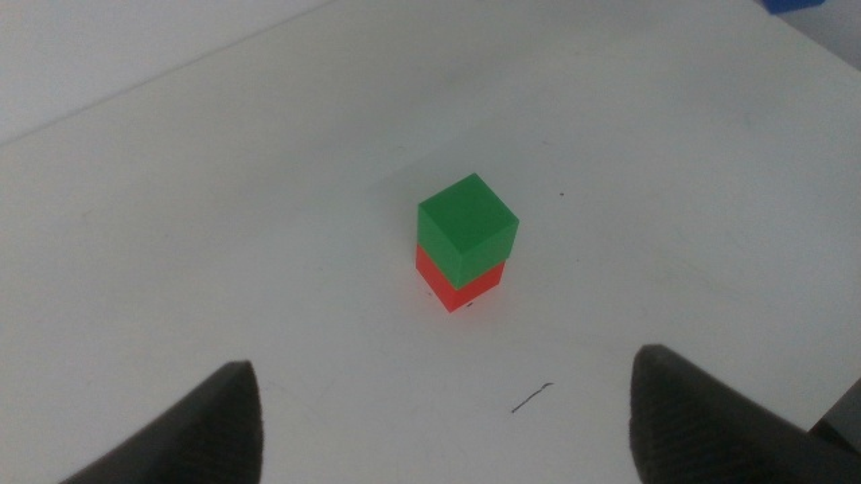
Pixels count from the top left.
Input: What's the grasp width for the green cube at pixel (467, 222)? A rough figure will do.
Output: Something like 0.07m.
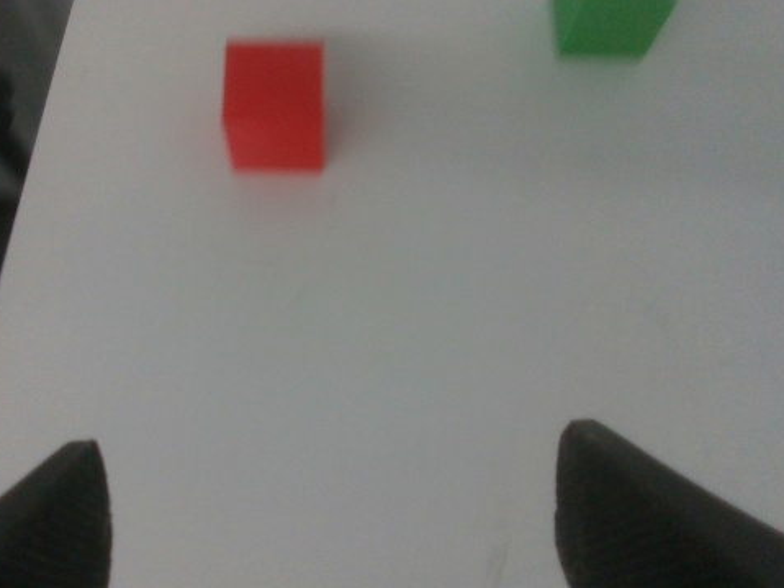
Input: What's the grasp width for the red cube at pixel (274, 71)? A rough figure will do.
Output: Something like 0.05m.
